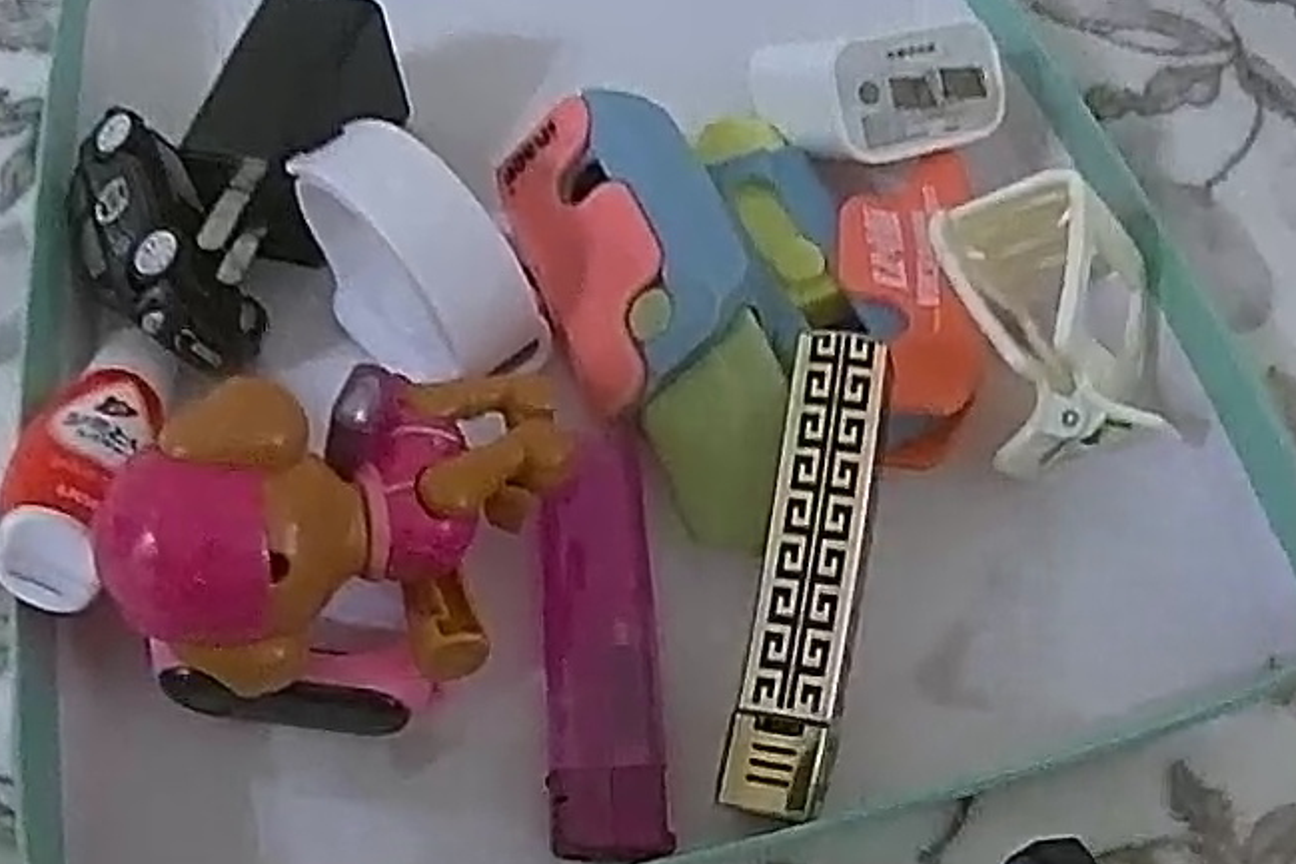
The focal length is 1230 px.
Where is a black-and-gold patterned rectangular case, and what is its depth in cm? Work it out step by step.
Location: (805, 555)
Edges: (767, 820), (855, 329)
Size in pixels = √((855 - 767)² + (820 - 329)²) = 499 px
Physical size ≈ 8.1 cm
Distance = focal length × physical size / size in pixels = 1230 × 8.1 / 499 = 20.0 cm
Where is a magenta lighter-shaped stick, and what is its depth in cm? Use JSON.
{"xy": [608, 673], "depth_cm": 20.7}
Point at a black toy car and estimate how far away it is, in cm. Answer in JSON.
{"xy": [158, 234], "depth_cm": 23.9}
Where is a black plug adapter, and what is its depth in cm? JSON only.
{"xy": [298, 96], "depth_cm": 24.9}
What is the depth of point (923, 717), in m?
0.205
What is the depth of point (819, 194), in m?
0.245
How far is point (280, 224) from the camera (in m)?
0.259
